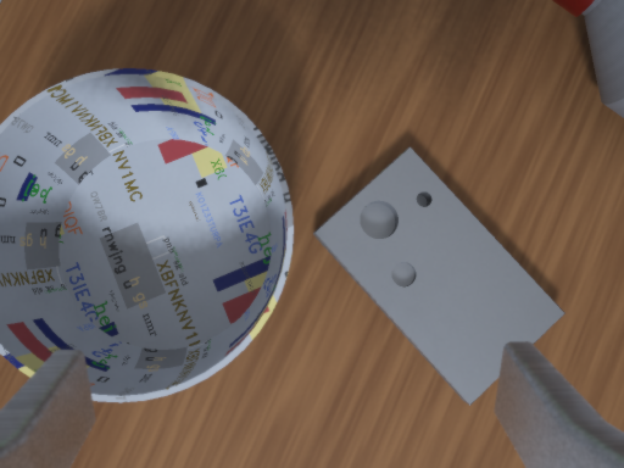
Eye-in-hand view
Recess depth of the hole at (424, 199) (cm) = 0.8
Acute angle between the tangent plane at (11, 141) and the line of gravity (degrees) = 1
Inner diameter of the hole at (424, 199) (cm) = 0.6
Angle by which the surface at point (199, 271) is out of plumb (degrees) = 90
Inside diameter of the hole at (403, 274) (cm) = 1.0
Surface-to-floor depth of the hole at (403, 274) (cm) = 0.3
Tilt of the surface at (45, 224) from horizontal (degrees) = 73
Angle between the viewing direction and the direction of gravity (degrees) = 6
